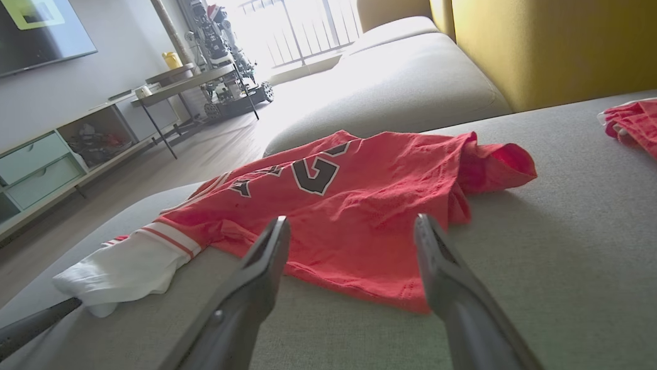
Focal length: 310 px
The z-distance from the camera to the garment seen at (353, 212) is 27.6 centimeters.
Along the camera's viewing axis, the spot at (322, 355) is 20.7 centimeters out.
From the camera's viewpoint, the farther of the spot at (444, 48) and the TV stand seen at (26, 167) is the TV stand seen at (26, 167).
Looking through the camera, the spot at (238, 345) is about 7.2 centimeters away.
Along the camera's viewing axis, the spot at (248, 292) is 8.1 centimeters out.
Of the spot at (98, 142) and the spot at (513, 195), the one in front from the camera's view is the spot at (513, 195).
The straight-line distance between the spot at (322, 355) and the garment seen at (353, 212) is 11.3 centimeters.
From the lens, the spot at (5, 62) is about 200.9 centimeters away.
